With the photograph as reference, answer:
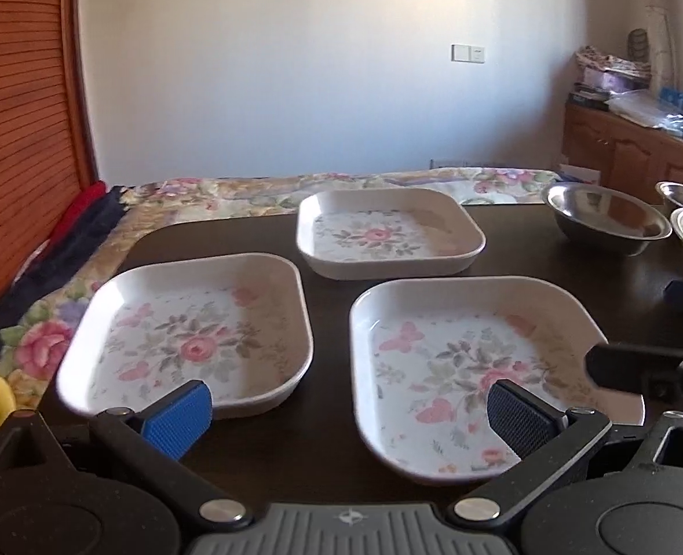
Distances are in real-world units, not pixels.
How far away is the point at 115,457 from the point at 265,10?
207.1 cm

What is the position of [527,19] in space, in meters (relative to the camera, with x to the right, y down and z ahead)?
(0.925, -1.306, 1.749)

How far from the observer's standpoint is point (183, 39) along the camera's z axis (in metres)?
1.714

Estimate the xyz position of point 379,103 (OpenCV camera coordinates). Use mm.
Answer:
(179, -834, 1950)

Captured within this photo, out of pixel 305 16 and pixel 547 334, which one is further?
pixel 305 16

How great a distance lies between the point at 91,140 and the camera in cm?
104.6

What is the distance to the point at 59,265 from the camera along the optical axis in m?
0.779

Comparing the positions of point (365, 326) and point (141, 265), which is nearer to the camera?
point (365, 326)

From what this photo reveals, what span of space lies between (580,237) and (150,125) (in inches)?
81.66

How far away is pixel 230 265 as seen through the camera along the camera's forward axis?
1.010 ft

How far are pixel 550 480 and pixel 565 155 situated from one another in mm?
2420

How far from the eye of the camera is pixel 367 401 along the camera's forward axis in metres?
0.204

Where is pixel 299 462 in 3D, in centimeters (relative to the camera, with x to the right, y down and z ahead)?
(-1.9, 8.3, 18.3)

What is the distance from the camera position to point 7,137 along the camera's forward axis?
26.94 inches

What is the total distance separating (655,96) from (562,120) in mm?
578

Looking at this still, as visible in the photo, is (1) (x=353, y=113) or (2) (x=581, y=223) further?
(1) (x=353, y=113)

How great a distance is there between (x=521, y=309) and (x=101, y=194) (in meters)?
1.166

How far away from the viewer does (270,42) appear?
5.795ft

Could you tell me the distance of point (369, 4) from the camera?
1.712 m

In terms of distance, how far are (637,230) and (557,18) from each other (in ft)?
6.780

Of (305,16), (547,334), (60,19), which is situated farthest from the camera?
(305,16)

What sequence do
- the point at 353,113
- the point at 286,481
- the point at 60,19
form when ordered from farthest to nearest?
the point at 353,113 > the point at 60,19 > the point at 286,481

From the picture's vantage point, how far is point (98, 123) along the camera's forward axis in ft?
6.095
